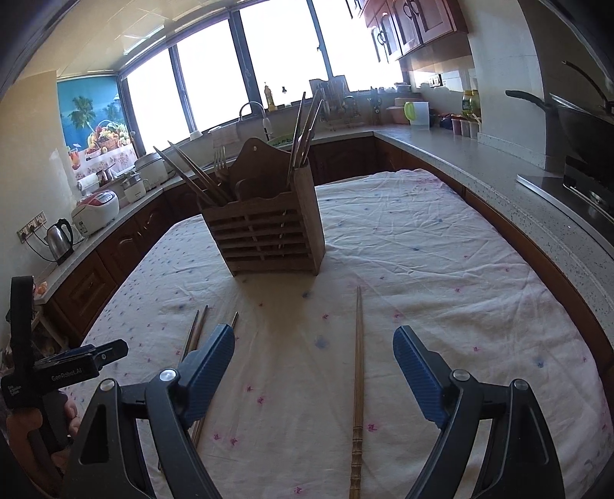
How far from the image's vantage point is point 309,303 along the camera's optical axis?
0.27m

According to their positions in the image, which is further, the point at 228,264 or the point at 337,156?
the point at 337,156

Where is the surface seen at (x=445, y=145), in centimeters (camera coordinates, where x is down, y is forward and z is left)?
(-38.6, 61.5, -43.6)

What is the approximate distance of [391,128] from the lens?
1.13 meters

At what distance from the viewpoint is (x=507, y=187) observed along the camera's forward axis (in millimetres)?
302

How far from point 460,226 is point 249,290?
1.129ft

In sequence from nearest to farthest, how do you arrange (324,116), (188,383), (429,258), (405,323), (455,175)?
(188,383) → (405,323) → (429,258) → (455,175) → (324,116)

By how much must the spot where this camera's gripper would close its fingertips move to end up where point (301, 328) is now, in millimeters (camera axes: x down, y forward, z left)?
(33, 116, 12)

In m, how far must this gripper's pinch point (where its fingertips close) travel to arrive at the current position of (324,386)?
0.09

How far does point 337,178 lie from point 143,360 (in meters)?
1.32

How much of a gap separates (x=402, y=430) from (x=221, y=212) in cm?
31.0

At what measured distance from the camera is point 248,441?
15.1 centimetres

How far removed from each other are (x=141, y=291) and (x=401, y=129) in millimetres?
1318

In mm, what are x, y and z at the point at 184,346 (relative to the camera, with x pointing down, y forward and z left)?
(104, 252, 161)

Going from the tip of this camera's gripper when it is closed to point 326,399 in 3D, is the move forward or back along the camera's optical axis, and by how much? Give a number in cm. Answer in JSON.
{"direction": "forward", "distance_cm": 4.6}

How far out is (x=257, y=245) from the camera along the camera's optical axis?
1.016 ft

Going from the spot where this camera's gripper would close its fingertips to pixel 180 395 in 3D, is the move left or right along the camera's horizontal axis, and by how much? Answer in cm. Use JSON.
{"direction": "left", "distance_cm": 4.7}

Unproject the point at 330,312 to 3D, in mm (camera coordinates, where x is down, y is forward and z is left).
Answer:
(54, 256, -21)

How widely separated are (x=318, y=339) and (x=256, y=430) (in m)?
0.11

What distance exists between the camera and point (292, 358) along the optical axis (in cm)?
21.7

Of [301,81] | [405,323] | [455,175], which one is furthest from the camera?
[301,81]

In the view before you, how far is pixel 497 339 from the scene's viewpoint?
0.17 meters

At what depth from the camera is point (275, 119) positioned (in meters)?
1.57

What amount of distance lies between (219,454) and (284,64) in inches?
88.40

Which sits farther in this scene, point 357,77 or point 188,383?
point 357,77

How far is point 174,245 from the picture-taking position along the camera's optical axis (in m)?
0.53

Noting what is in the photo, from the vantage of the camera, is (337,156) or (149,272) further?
(337,156)
